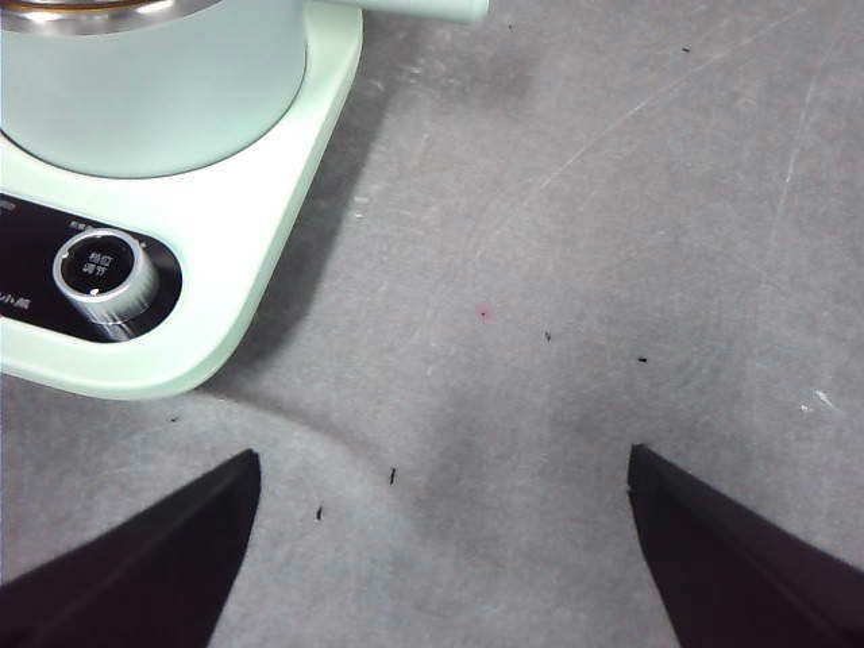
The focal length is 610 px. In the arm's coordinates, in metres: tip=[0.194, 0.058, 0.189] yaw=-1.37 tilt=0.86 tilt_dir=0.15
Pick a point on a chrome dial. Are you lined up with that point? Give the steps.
Chrome dial: at (104, 277)
Where the gripper would land if lowered straight down: (417, 564)
Gap right in the picture ≈ -0.124 m
Gap up in the picture ≈ 0.091 m
Picture right, in the arm's axes = (cos(yaw), sin(yaw)) = (cos(-1.37), sin(-1.37)) = (0.199, -0.980)
Picture up, in the arm's axes = (-sin(yaw), cos(yaw)) = (0.980, 0.199)
Move = gap right * picture right + gap up * picture up = -0.124 * (0.199, -0.980) + 0.091 * (0.980, 0.199) = (0.065, 0.140) m
Goal = tip + move = (0.194, 0.058) + (0.065, 0.140) = (0.259, 0.198) m
Length of the move = sqrt(0.065^2 + 0.140^2) = 0.154 m
Lined up (within 0.02 m)? 0.154 >= 0.02, so no
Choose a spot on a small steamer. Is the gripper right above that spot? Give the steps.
Small steamer: at (147, 88)
Where the gripper would land if lowered straight down: (417, 564)
Gap right in the picture ≈ -0.110 m
Gap up in the picture ≈ 0.153 m
Picture right, in the arm's axes = (cos(yaw), sin(yaw)) = (cos(-1.37), sin(-1.37)) = (0.199, -0.980)
Picture up, in the arm's axes = (-sin(yaw), cos(yaw)) = (0.980, 0.199)
Move = gap right * picture right + gap up * picture up = -0.110 * (0.199, -0.980) + 0.153 * (0.980, 0.199) = (0.128, 0.138) m
Goal = tip + move = (0.194, 0.058) + (0.128, 0.138) = (0.322, 0.196) m
Length of the move = sqrt(0.128^2 + 0.138^2) = 0.188 m
Lined up (within 0.02 m)? 0.188 >= 0.02, so no
